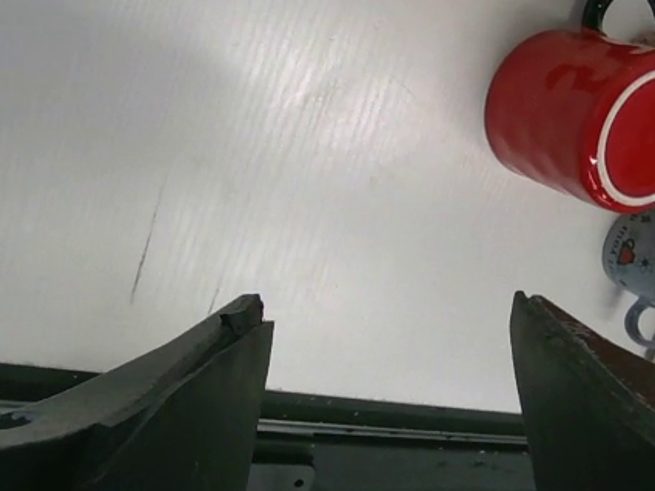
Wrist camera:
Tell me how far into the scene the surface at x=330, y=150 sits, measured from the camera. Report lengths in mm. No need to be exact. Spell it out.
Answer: Three hundred twenty millimetres
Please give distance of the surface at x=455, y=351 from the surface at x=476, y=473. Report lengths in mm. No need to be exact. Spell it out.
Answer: One hundred twenty-seven millimetres
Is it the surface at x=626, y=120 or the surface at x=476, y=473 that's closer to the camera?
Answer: The surface at x=626, y=120
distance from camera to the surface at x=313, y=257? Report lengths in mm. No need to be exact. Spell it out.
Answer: Three hundred forty-two millimetres
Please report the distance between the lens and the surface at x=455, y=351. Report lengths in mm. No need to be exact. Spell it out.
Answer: Four hundred four millimetres
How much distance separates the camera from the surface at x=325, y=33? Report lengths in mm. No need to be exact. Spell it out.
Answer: Two hundred ninety-five millimetres
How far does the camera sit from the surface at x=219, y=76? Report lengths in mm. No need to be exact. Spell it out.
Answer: Two hundred eighty-eight millimetres
